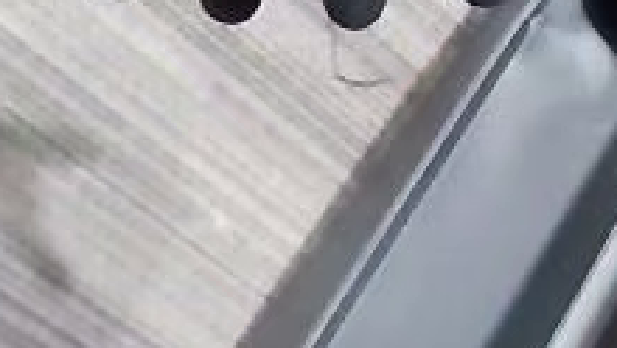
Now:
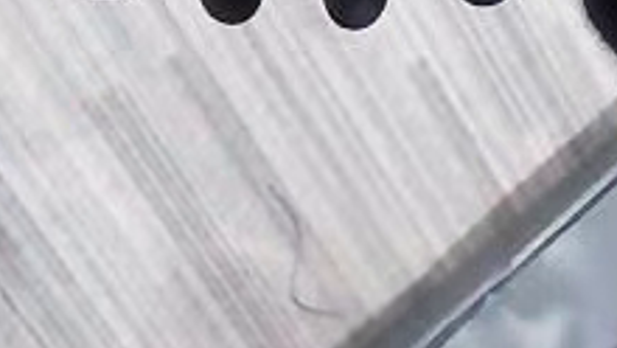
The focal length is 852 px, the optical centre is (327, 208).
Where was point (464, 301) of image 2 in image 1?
[510, 30]
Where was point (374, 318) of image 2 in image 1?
[424, 73]
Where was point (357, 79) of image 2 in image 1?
out of view
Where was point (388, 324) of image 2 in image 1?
[440, 75]
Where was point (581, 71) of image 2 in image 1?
out of view
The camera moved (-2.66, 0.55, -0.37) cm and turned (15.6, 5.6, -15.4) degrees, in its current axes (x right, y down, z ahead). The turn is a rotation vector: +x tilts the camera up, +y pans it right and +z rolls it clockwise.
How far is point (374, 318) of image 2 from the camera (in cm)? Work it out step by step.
Same point in image 1: (424, 73)
Lens distortion: small
Corrected for the turn = (424, 73) rotated by (-15.6, -5.6, 15.4) degrees = (342, 323)
Shift in x = 342 - 374 = -32 px
Pixels from centre = 342 - 327 = 15 px
Depth = (focal length * move right - pixels from centre * move ahead) / shift = (852 * (-2.66) - 15 * (-0.37)) / (-32) = (-2266.32 - (-5.55)) / (-32) = -2260.77 / (-32) = 70.6 cm
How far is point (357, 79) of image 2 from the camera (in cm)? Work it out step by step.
Same point in image 1: out of view, so can't triangulate
Depth by eye: about 72.1 cm
